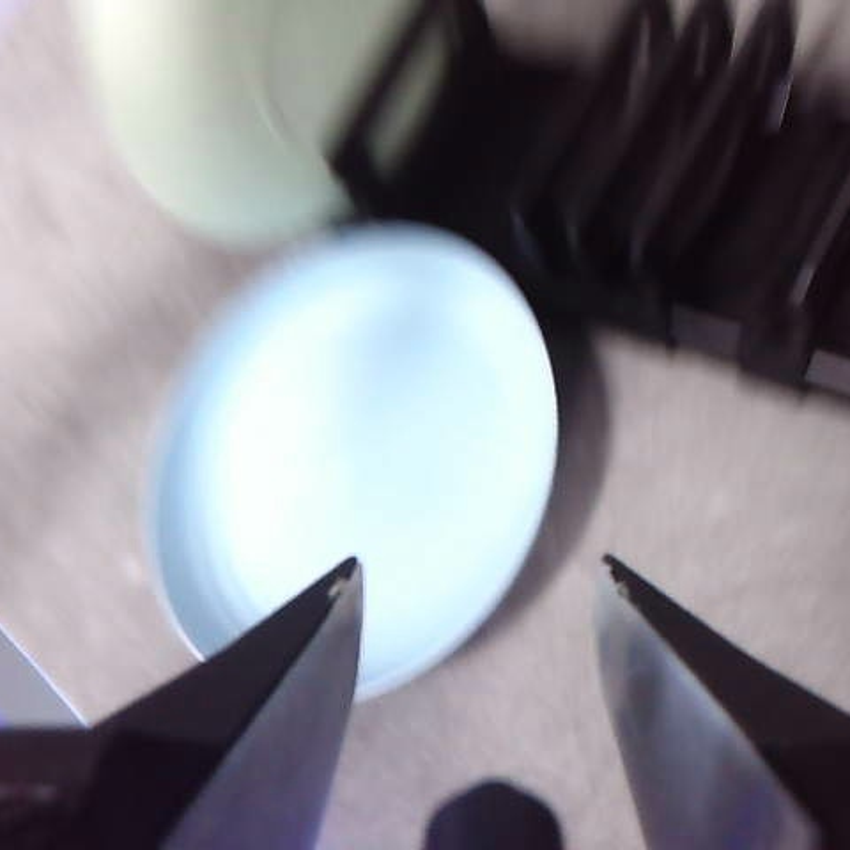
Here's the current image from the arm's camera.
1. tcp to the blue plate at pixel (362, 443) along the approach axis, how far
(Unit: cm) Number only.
21.3
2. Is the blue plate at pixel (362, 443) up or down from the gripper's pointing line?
down
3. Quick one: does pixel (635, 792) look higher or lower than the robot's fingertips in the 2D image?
lower
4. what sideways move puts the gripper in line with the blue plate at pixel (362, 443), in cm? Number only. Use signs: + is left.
5.3
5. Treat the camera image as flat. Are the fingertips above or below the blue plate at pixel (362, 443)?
below
